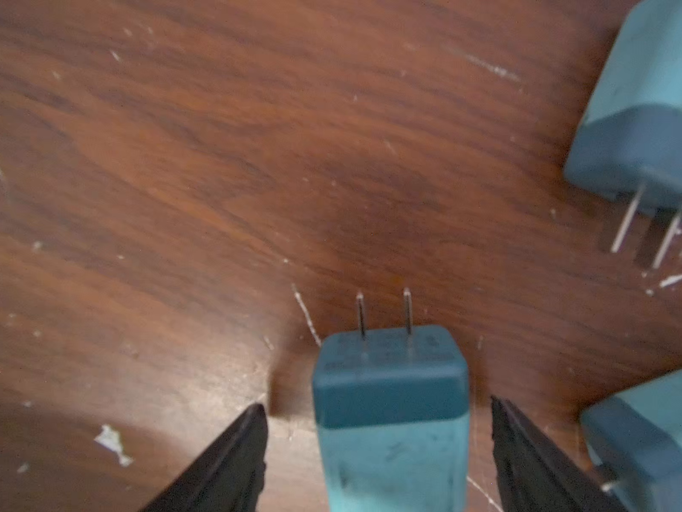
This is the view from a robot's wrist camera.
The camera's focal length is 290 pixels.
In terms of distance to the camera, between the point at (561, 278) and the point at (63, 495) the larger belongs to the point at (63, 495).
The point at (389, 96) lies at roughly 0.08 m from the camera.
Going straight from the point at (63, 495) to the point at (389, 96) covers 0.17 m.
